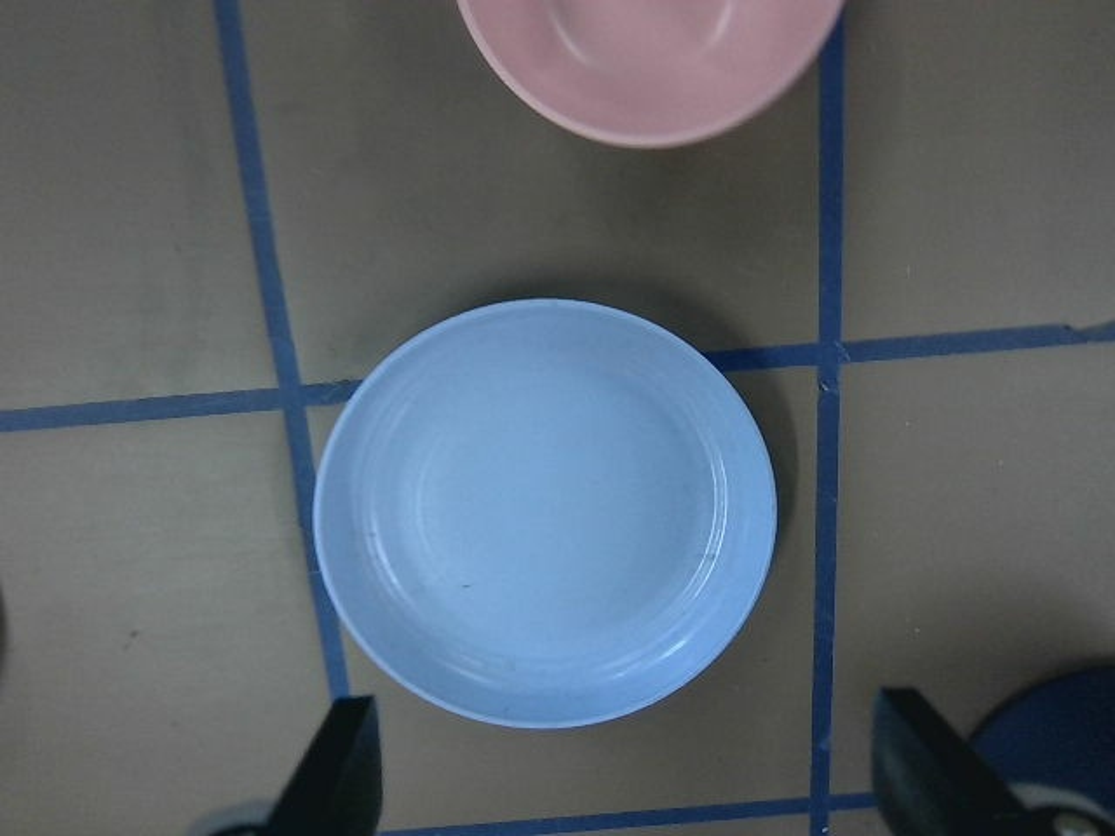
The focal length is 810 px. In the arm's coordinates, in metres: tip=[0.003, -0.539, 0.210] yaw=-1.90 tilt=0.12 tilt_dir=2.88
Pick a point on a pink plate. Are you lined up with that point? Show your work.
Pink plate: at (640, 74)
Going straight down, the gripper lands at: (584, 448)
Error right in the image: about 0.022 m
Error up in the image: about 0.155 m
Image right, in the arm's axes = (cos(yaw), sin(yaw)) = (cos(-1.90), sin(-1.90)) = (-0.323, -0.946)
Image up, in the arm's axes = (-sin(yaw), cos(yaw)) = (0.946, -0.323)
Move = error right * image right + error up * image up = 0.022 * (-0.323, -0.946) + 0.155 * (0.946, -0.323) = (0.140, -0.071) m
New position = tip + move = (0.003, -0.539) + (0.140, -0.071) = (0.143, -0.610) m
Distance to move = sqrt(0.140^2 + (-0.071)^2) = 0.157 m
Lined up (within 0.02 m)? 0.157 >= 0.02, so no
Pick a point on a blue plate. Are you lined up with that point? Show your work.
Blue plate: at (544, 504)
Going straight down, the gripper lands at: (584, 448)
Error right in the image: about -0.019 m
Error up in the image: about -0.027 m
Image right, in the arm's axes = (cos(yaw), sin(yaw)) = (cos(-1.90), sin(-1.90)) = (-0.323, -0.946)
Image up, in the arm's axes = (-sin(yaw), cos(yaw)) = (0.946, -0.323)
Move = error right * image right + error up * image up = -0.019 * (-0.323, -0.946) + (-0.027) * (0.946, -0.323) = (-0.019, 0.027) m
New position = tip + move = (0.003, -0.539) + (-0.019, 0.027) = (-0.016, -0.512) m
Distance to move = sqrt((-0.019)^2 + 0.027^2) = 0.033 m
Lined up (within 0.02 m)? 0.033 >= 0.02, so no
